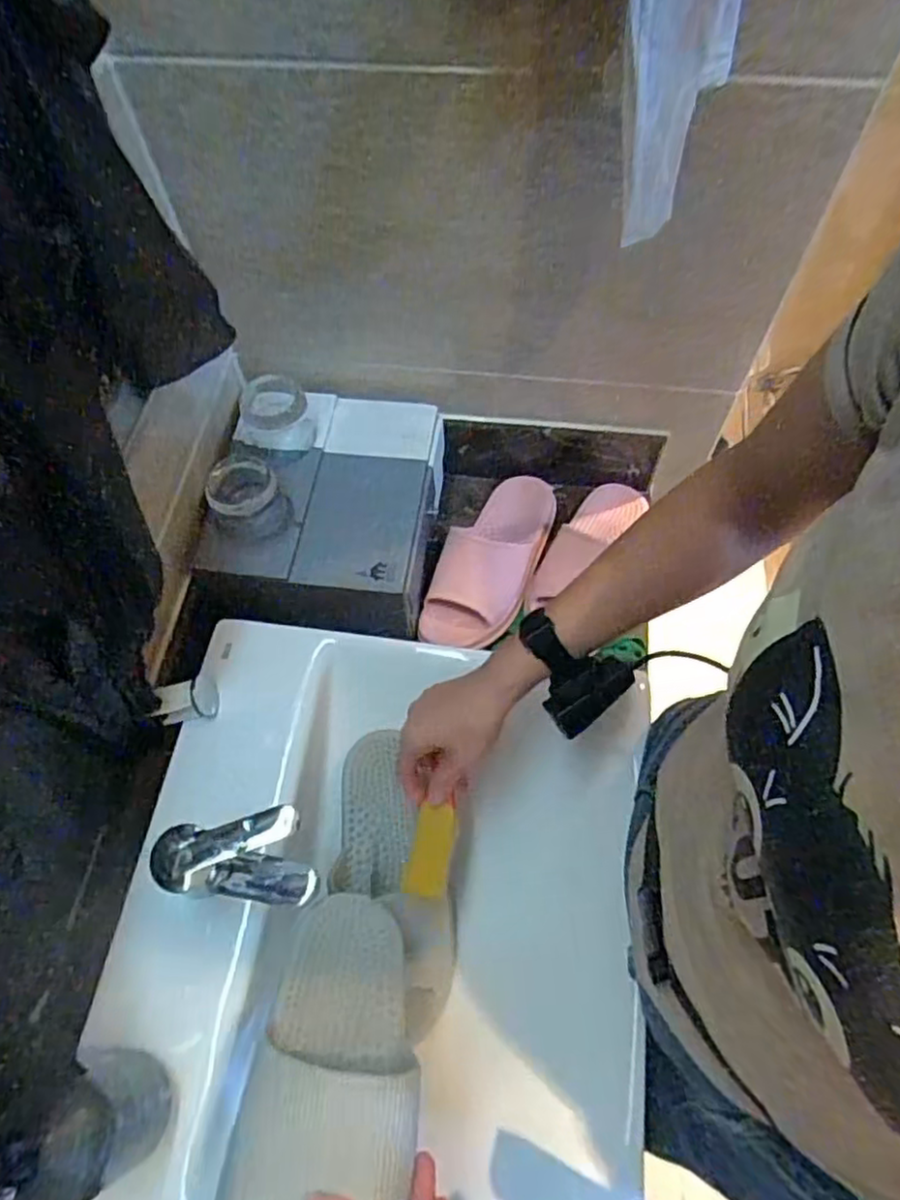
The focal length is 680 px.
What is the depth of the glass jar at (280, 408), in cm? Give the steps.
Edges: (237, 424), (316, 424)
Real span ≈ 8.7 cm
Span in the image = 316 − 237 = 79 px
Distance from the camera = focal length × real span / span in the image = 680 × 8.7 / 79 = 74.9 cm
